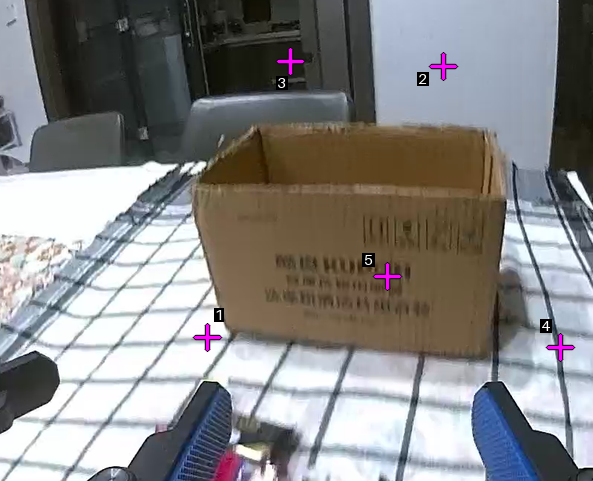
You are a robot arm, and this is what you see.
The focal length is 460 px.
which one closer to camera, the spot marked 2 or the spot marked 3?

the spot marked 2

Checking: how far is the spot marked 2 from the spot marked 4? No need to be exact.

119cm

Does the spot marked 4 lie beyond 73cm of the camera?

no

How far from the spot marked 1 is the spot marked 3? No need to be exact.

329cm

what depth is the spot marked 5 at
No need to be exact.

32cm

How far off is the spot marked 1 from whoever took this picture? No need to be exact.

42cm

